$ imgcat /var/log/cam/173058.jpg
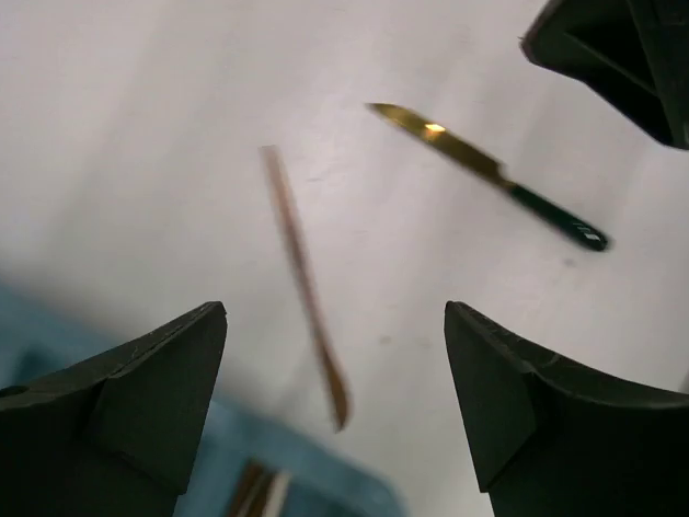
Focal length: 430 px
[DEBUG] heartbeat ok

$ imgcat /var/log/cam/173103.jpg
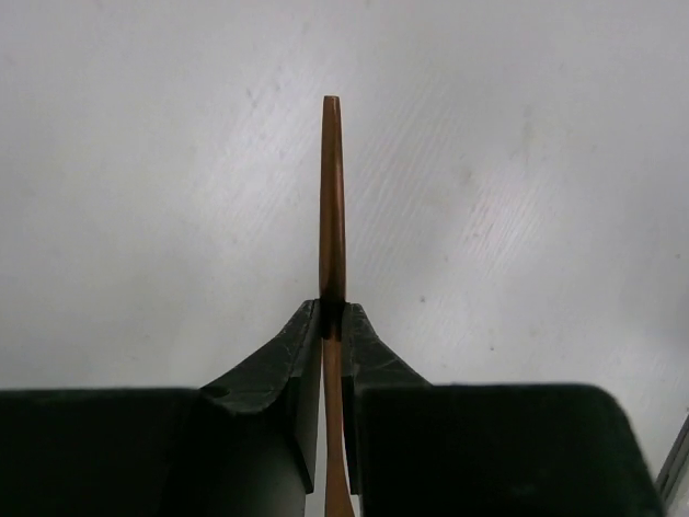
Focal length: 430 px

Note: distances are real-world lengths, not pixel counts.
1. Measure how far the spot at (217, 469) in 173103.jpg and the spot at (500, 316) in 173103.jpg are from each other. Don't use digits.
twenty-eight centimetres
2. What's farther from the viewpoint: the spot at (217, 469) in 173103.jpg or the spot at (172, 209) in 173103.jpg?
the spot at (172, 209) in 173103.jpg
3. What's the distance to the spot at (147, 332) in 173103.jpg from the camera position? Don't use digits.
twenty-six centimetres
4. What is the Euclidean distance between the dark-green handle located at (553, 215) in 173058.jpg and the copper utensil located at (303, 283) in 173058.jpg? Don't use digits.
eighteen centimetres
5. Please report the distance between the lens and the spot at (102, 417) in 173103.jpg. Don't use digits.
three centimetres
